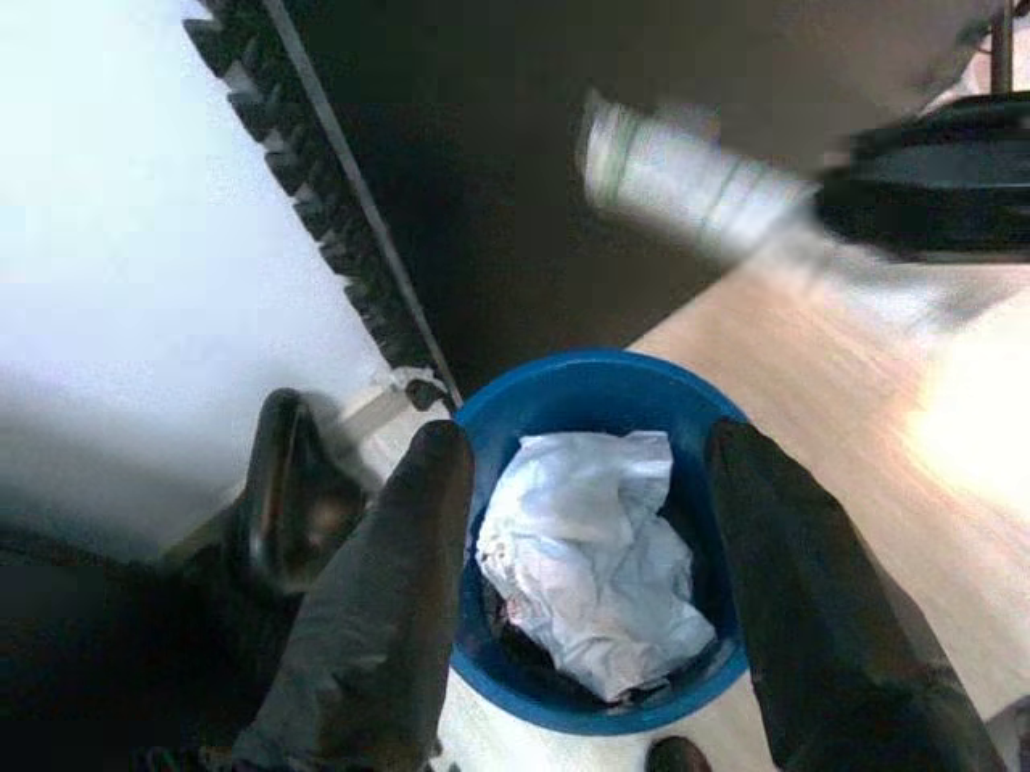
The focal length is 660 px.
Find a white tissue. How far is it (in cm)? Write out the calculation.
Position in the image: (588, 570)
Opposite edges: (497, 586), (683, 542)
Apparent span = √((683 - 497)² + (586 - 542)²) = 191 px
Actual span ≈ 17.8 cm
Distance = focal length · actual span / apparent span = 660 · 17.8 / 191 = 61.5 cm
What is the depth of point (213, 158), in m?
0.479
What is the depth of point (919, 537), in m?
0.729
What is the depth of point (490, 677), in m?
0.470
